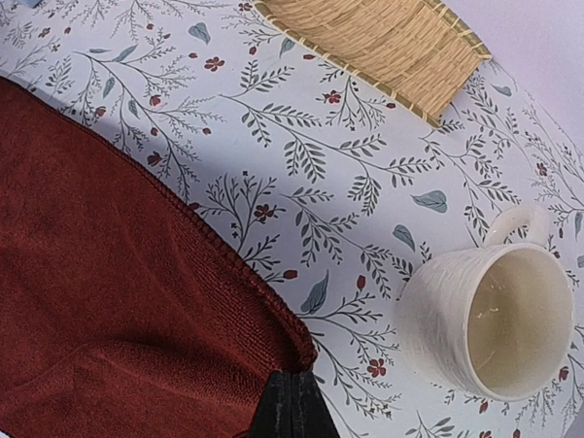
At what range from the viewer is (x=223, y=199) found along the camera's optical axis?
234mm

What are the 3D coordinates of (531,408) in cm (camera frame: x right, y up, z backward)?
(21.3, -16.9, -20.7)

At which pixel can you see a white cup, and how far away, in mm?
[485, 318], 214 mm

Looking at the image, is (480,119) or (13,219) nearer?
(13,219)

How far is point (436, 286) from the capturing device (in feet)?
0.59

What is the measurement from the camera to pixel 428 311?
17.7 centimetres

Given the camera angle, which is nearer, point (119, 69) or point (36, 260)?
point (36, 260)

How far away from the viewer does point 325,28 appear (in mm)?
267

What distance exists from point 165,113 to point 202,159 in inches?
2.20

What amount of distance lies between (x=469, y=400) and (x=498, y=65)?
1.087ft

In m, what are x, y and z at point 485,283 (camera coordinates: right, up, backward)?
(0.144, -0.048, -0.215)

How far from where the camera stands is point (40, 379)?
170 millimetres

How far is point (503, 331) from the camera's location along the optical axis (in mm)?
201

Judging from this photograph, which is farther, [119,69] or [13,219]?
[119,69]

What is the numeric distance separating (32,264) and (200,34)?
0.25 metres

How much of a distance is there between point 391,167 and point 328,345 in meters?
0.14

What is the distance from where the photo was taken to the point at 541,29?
218 mm

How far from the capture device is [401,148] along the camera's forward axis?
0.25 m
